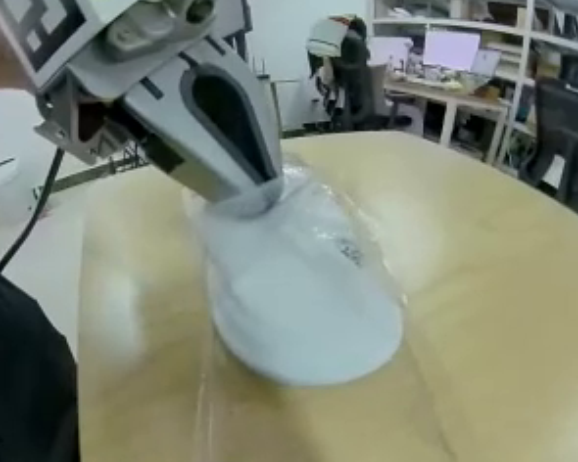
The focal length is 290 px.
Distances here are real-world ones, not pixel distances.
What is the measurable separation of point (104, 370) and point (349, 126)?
2.52m

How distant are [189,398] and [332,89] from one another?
263.1 cm

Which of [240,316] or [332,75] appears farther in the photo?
[332,75]

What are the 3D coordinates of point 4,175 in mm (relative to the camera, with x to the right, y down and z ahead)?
(-2311, -656, 1873)

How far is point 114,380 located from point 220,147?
133 millimetres

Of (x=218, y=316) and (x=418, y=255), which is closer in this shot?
(x=218, y=316)

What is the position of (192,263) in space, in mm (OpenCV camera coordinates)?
(-67, 21, 202)

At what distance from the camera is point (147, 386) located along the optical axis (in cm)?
11.3

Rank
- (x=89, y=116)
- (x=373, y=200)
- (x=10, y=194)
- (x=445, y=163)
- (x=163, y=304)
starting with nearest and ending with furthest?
(x=89, y=116), (x=163, y=304), (x=373, y=200), (x=445, y=163), (x=10, y=194)

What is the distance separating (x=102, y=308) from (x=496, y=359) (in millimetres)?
237

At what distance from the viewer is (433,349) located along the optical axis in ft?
0.49

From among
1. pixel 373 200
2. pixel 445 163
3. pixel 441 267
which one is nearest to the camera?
pixel 441 267

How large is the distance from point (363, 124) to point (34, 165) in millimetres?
2867

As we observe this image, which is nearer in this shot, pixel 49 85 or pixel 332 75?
pixel 49 85

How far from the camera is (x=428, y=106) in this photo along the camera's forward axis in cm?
313.0

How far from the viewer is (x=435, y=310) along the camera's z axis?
0.18m

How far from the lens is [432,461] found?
94 mm

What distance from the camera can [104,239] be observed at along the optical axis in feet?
0.76

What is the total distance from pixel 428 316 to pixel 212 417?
138 mm

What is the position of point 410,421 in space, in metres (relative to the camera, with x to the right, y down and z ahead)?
(0.057, 0.078, 0.109)

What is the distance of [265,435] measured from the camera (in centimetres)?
9.9

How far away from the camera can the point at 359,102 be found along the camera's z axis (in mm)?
2285

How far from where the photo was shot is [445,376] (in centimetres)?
13.3
